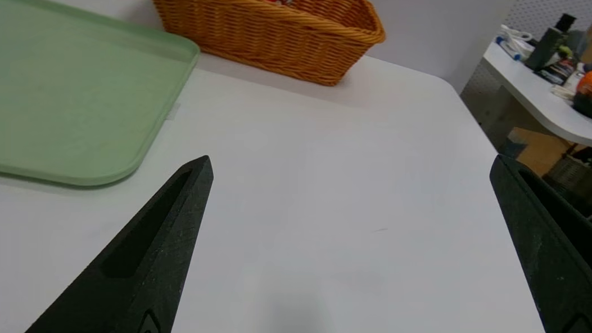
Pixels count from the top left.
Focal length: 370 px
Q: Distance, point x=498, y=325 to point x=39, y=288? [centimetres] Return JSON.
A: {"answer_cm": 29.7}
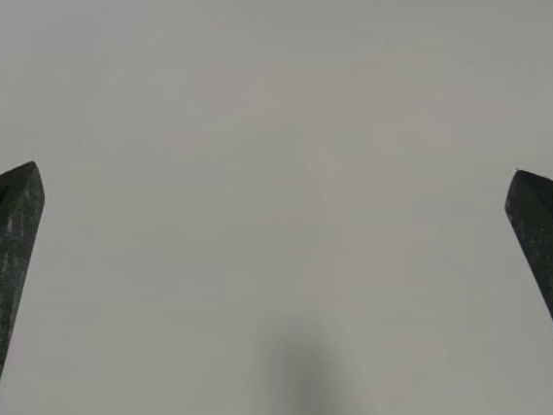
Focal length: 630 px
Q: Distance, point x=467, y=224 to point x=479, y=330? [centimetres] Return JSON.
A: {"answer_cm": 4.6}
